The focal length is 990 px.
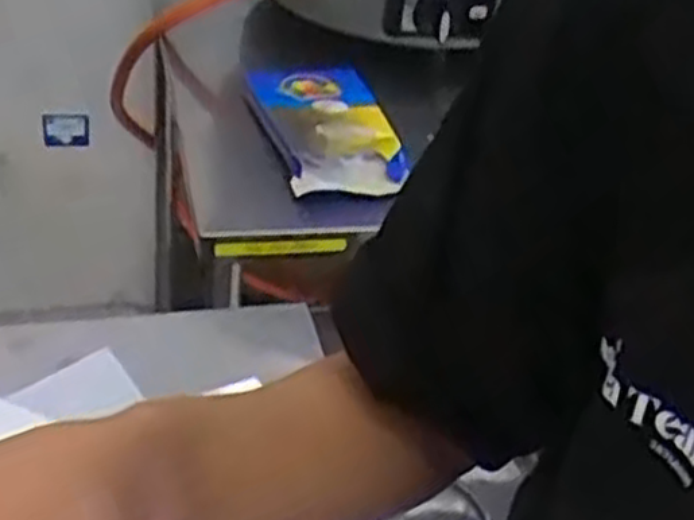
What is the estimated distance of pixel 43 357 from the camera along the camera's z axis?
670 mm

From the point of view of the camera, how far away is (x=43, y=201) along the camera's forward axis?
68.47 inches

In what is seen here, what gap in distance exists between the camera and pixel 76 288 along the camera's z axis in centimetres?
188.7

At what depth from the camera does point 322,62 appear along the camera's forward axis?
1002 millimetres

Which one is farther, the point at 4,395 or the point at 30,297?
the point at 30,297

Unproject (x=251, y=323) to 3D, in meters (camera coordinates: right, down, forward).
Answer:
(-0.072, 0.048, 0.737)

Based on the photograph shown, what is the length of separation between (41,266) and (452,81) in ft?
3.439

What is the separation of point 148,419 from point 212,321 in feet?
1.533

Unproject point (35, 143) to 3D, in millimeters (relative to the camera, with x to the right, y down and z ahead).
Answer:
(-528, -198, 1660)

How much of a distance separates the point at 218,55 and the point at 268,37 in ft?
0.991

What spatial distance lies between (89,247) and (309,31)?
999mm

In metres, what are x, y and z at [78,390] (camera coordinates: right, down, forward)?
(-0.181, 0.088, 0.663)

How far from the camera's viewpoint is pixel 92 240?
1.858m

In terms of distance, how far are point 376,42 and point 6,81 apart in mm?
805

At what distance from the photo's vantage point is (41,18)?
150.2 centimetres

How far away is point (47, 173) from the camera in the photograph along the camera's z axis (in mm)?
1716

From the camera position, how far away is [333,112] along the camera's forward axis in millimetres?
916

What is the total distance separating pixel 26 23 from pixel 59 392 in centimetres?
99.2

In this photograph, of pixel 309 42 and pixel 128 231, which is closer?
pixel 309 42

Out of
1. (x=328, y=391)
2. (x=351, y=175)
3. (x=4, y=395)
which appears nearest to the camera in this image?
(x=328, y=391)

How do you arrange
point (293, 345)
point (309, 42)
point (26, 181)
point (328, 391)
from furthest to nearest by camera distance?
point (26, 181)
point (309, 42)
point (293, 345)
point (328, 391)

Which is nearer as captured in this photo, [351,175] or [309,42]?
[351,175]

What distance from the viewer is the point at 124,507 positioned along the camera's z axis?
238 mm
